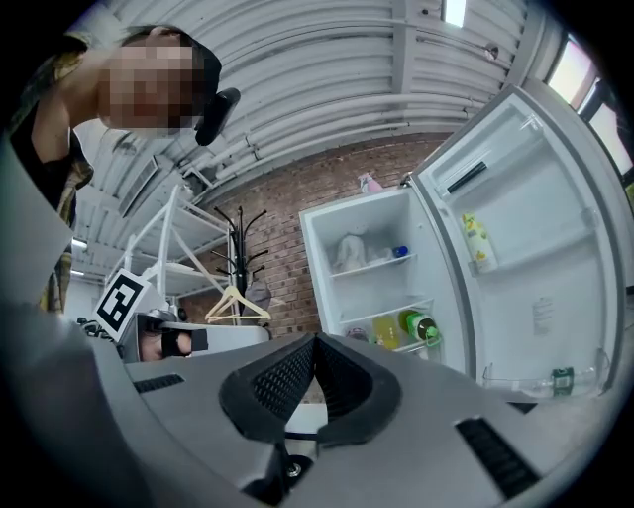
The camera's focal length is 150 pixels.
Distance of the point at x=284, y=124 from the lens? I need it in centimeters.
approximately 106 centimeters
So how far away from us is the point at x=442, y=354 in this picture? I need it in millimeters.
approximately 439 millimeters
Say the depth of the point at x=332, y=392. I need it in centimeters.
approximately 8 centimeters
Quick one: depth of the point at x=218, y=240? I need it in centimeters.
approximately 131 centimeters
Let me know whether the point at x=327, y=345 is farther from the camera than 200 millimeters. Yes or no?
no
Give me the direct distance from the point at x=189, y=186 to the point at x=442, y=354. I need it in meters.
approximately 2.49 meters
